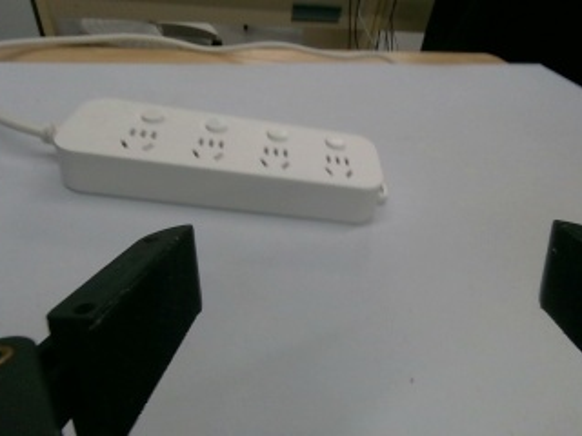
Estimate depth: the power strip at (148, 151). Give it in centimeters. It's about 23.6 centimeters away.
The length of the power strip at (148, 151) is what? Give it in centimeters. Roughly 19.9 centimeters.
